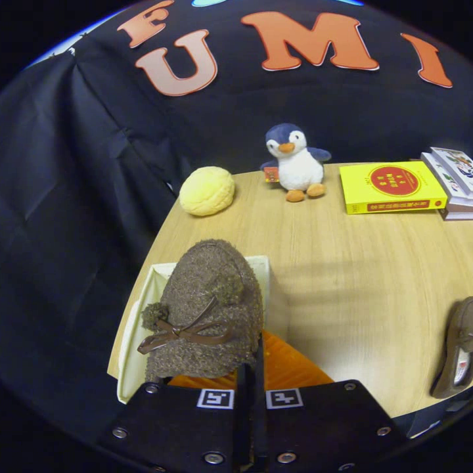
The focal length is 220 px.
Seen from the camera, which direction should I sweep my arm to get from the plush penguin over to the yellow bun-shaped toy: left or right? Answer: left
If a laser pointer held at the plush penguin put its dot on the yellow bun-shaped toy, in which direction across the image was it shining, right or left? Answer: left
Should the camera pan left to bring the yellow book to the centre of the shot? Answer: no
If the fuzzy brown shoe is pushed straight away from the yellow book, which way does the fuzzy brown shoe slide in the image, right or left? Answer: left
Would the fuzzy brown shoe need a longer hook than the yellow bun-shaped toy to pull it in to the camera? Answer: no
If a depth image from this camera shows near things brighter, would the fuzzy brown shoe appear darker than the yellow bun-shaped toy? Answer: no
